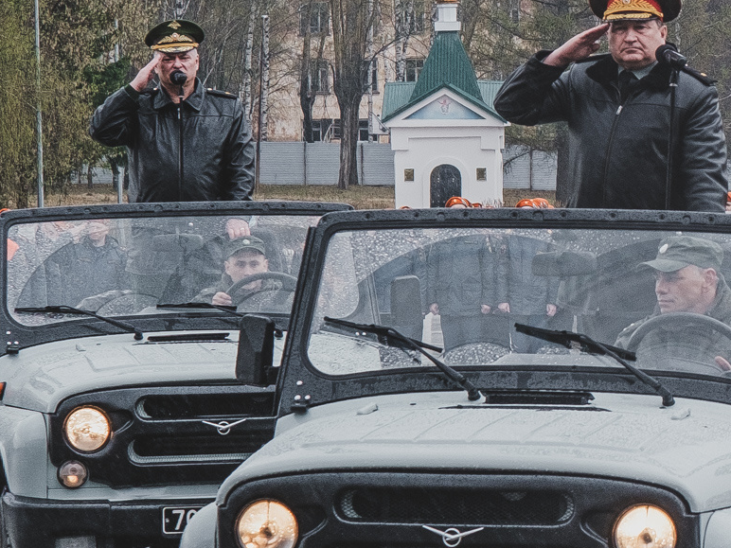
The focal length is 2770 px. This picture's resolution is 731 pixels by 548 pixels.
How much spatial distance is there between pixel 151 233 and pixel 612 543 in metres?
5.62

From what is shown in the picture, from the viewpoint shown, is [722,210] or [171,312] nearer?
[722,210]

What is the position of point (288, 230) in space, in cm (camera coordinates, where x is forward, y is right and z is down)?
(1269, -35, -20)

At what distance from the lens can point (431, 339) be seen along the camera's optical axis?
831 cm

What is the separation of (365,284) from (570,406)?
867 mm

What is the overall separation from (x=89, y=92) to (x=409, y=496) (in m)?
51.7

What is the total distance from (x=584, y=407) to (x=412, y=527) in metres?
0.77

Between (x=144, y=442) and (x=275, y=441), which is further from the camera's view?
(x=144, y=442)

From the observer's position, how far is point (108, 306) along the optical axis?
41.0 feet

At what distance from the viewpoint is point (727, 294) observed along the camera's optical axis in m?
8.20

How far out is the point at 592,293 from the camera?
8263mm

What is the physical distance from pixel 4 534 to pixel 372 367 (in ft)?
12.5

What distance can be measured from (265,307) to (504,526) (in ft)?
17.3

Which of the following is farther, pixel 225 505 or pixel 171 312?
pixel 171 312

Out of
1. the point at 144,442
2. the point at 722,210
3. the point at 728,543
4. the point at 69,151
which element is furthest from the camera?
the point at 69,151

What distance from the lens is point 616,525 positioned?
726cm

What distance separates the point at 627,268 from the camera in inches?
326

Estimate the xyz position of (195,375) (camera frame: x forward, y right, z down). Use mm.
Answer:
(11648, -709, 425)

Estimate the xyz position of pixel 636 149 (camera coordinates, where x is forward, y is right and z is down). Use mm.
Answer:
(9769, 959, -443)

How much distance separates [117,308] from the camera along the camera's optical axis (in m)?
12.5

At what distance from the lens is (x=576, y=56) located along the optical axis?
986cm

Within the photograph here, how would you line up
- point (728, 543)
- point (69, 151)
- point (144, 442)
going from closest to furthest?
point (728, 543), point (144, 442), point (69, 151)

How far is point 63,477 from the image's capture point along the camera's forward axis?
11.6m
